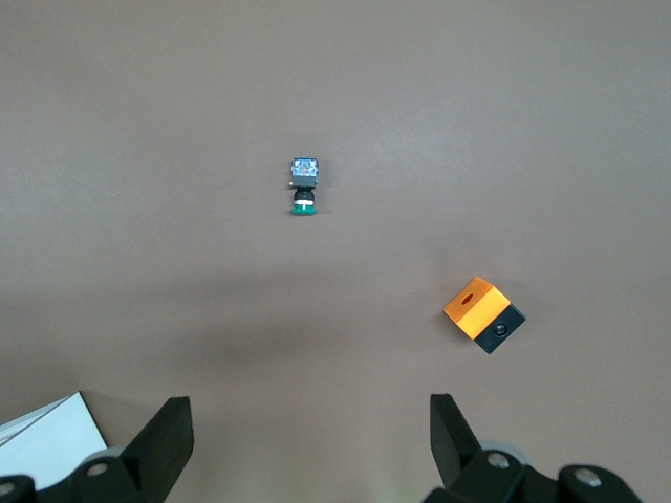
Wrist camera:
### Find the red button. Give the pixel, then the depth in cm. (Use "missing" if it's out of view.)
missing

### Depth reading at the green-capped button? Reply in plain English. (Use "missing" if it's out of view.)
The camera's distance to the green-capped button comes out to 57.6 centimetres.

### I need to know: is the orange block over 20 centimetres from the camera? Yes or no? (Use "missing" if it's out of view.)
yes

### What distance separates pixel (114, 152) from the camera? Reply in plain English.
From the viewpoint of this photo, pixel (114, 152) is 59.2 centimetres away.

